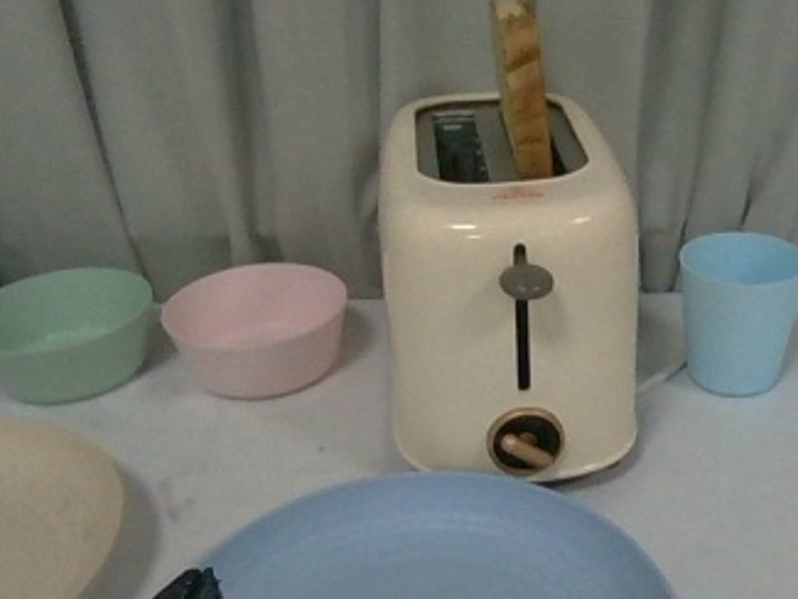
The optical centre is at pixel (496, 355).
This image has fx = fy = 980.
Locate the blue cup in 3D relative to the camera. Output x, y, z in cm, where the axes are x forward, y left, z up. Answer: 58.4, -14.4, 0.8
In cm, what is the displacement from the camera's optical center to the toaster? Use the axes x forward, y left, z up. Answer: 44.5, -0.6, 3.6
